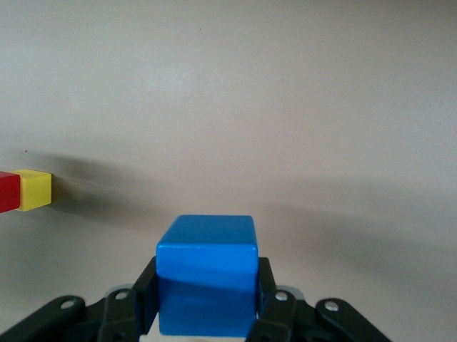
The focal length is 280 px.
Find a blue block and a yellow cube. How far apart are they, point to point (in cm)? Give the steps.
Blue block: pixel (207, 254), depth ≈ 13.6 cm
Yellow cube: pixel (36, 182), depth ≈ 40.6 cm
Difference across the image ≈ 27.8 cm
Depth difference = 40.6 - 13.6 = 27.0 cm
Total distance = sqrt(difference across the image^2 + depth difference^2) = sqrt(27.8^2 + 27.0^2) = 38.8 cm
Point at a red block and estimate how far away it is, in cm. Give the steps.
Location: (10, 181)
Edges: (10, 173), (10, 209)
Size in pixels = 209 - 173 = 36 px
True size ≈ 5.1 cm
Depth = focal length * true size / size in pixels = 280 * 5.1 / 36 = 39.7 cm
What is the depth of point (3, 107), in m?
0.428
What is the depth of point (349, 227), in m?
0.362
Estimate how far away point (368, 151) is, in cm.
34.5
